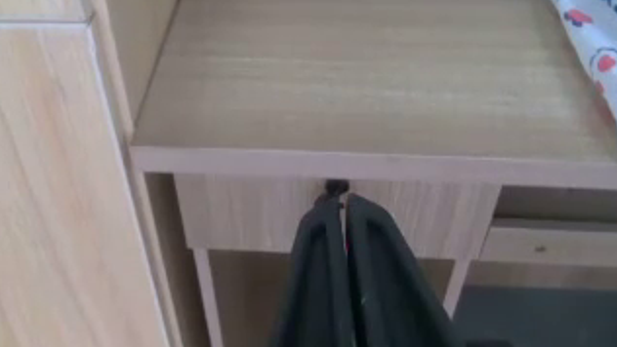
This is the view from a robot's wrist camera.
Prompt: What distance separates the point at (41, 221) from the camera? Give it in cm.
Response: 55.6 cm.

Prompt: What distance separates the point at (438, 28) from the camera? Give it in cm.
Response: 65.1 cm.

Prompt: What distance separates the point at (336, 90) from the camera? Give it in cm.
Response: 57.1 cm.

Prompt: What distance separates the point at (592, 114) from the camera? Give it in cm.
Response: 56.3 cm.

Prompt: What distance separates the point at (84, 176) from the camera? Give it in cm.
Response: 51.9 cm.

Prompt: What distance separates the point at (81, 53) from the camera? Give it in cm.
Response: 44.1 cm.

